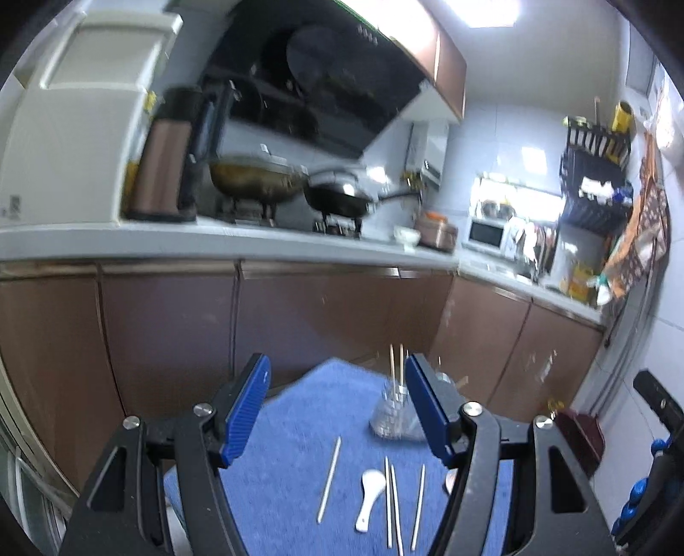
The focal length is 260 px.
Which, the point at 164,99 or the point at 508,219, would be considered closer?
the point at 164,99

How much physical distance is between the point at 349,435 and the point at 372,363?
0.496 meters

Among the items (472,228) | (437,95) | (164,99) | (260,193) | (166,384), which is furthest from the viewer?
(472,228)

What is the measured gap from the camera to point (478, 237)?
1658mm

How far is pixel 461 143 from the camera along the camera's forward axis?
5.530 ft

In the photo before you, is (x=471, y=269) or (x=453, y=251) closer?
(x=471, y=269)

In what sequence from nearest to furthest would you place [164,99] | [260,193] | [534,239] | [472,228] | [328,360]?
[164,99] < [260,193] < [328,360] < [534,239] < [472,228]

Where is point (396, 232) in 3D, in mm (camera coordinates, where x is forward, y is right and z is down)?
(1628, 372, -349)

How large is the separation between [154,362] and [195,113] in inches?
17.69

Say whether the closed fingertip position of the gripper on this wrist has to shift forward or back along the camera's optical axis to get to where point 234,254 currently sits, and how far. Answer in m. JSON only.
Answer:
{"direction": "forward", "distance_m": 0.308}

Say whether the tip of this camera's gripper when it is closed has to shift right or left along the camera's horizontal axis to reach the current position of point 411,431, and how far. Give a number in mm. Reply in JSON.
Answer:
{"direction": "right", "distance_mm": 150}

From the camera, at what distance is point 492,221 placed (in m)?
1.574

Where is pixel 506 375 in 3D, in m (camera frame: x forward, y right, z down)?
(1.094, 0.870, 0.452)

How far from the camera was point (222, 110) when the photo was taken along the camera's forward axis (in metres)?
0.328

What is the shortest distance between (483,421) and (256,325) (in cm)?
51.1

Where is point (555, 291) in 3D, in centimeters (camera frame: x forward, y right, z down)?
(110.3, 122.8, 2.2)

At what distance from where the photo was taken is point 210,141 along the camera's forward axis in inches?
13.47

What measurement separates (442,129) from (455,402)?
204.8 cm

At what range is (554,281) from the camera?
1292 millimetres

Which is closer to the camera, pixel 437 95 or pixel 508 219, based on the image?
pixel 437 95

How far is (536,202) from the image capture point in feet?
4.510

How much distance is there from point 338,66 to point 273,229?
0.656m

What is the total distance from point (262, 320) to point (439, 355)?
1.155 meters

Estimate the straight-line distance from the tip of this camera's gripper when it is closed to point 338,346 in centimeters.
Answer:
64.2

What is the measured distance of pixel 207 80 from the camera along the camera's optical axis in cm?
57.5

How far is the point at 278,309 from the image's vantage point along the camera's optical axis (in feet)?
1.831

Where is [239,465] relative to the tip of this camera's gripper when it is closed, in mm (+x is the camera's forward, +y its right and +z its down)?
(202, -159, 255)
